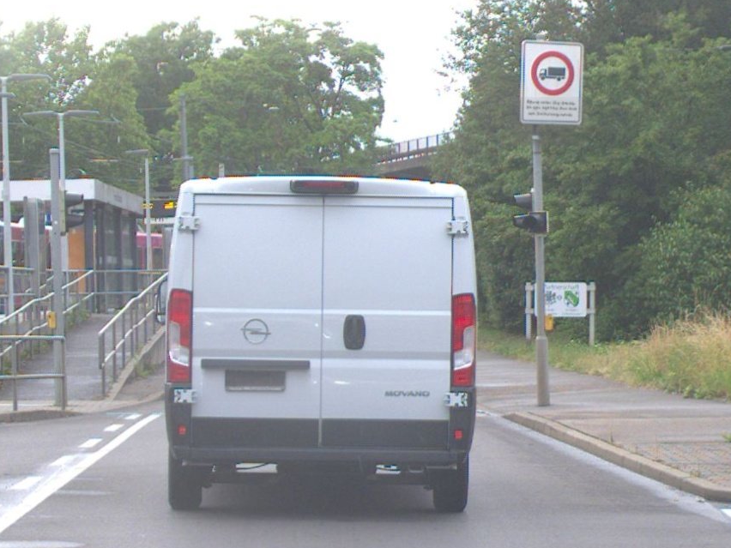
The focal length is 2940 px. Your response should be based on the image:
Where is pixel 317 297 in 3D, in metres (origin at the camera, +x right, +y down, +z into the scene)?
(-0.30, 0.14, 18.33)

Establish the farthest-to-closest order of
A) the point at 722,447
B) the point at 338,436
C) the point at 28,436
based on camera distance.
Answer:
the point at 28,436 → the point at 722,447 → the point at 338,436

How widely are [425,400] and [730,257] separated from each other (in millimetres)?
35642

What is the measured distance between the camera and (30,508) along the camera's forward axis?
1823 centimetres

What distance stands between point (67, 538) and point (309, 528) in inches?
63.5

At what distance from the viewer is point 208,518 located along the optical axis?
1783 centimetres

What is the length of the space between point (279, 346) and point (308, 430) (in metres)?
0.55

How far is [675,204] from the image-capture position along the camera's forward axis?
58416mm

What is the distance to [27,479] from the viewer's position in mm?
20740

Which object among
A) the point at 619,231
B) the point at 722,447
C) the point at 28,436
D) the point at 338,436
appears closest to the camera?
the point at 338,436

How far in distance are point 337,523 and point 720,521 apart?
2.38 m

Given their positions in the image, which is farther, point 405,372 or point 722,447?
point 722,447

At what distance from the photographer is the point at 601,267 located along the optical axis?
190 ft

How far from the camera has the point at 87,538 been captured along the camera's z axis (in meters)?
16.3

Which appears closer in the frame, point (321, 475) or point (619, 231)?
point (321, 475)

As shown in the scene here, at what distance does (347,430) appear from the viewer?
18.4m

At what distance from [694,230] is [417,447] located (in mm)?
36818

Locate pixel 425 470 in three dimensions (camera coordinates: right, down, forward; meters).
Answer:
(0.39, 1.27, 19.17)

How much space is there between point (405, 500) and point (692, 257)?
35977 mm

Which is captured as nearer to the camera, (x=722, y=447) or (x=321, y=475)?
(x=321, y=475)

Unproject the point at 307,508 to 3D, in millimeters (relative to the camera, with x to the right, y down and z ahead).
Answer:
(-368, 1477, 18611)

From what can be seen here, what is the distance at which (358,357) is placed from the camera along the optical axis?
18330mm

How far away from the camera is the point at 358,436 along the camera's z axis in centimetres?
1831
